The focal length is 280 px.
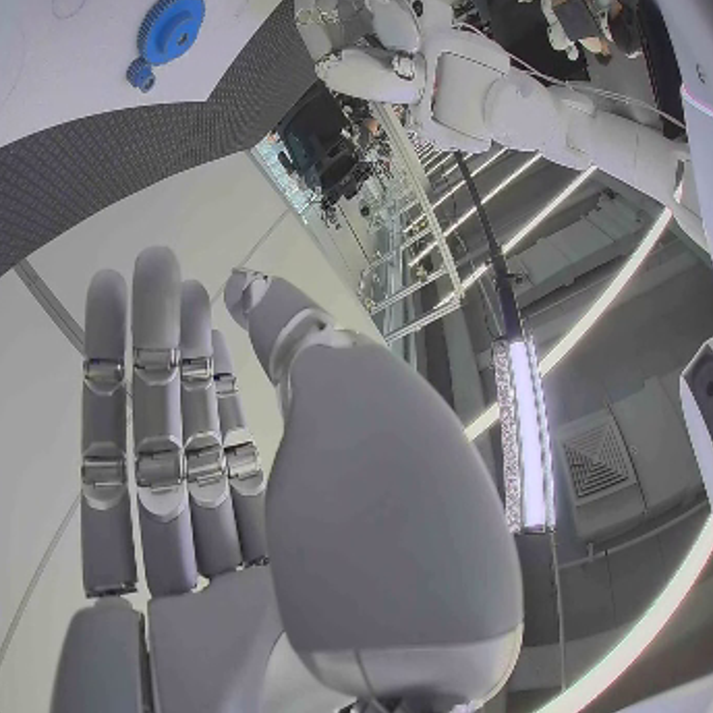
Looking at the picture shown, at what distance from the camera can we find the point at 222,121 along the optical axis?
0.393 meters

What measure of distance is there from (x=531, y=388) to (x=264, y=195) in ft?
4.332

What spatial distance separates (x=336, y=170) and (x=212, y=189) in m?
1.099

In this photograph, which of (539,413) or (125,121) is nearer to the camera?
(125,121)

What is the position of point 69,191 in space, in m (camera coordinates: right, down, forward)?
(-0.284, -0.155, 0.174)

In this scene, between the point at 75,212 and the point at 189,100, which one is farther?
the point at 189,100

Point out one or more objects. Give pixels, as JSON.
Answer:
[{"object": "gear", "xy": [177, 25]}]

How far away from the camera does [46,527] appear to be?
0.497m

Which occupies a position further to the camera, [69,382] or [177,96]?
[69,382]

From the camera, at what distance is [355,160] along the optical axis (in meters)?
1.880

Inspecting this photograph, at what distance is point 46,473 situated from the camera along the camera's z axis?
1.754 ft

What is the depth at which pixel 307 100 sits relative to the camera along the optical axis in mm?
1556

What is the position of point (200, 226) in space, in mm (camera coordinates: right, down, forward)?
(-661, -481, 1071)

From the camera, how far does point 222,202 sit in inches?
45.42

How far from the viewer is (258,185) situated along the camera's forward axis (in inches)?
50.85

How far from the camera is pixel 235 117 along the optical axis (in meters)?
0.417

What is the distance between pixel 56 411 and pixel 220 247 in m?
0.877

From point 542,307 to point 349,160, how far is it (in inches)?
102.49
